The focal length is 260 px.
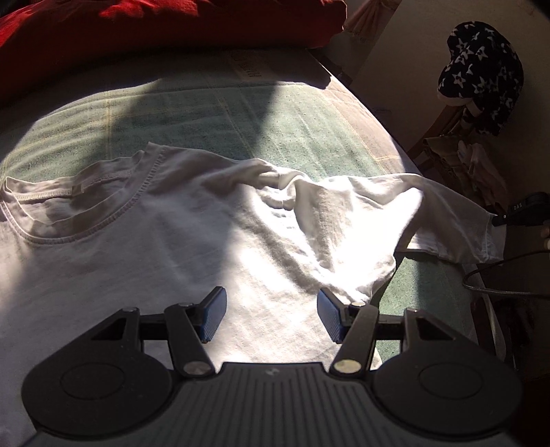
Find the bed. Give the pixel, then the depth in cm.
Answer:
(303,113), 35.5 cm

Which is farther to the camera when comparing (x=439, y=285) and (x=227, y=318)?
(x=439, y=285)

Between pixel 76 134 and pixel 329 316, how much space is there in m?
0.320

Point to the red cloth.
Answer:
(137,24)

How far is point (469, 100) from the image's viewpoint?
578 mm

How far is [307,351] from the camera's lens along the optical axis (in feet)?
0.632

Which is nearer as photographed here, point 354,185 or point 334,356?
point 334,356

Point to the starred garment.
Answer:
(481, 69)

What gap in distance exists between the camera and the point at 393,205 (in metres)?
0.293

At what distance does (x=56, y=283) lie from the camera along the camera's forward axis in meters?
0.150

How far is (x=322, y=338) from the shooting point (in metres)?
0.201

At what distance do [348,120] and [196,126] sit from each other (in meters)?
0.253

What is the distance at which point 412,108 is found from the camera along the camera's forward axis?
1113mm

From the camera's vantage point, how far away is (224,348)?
0.174m

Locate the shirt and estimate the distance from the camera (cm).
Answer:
[165, 240], 20.0 cm

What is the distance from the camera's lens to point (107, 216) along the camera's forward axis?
0.187m

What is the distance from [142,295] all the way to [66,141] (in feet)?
0.709

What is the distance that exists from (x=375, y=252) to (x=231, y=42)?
448 millimetres

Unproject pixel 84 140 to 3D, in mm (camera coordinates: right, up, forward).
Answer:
(-213, 104, 219)

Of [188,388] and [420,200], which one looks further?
[420,200]

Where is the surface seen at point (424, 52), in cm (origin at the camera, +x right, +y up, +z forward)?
(79.2, 93.7, 90.1)
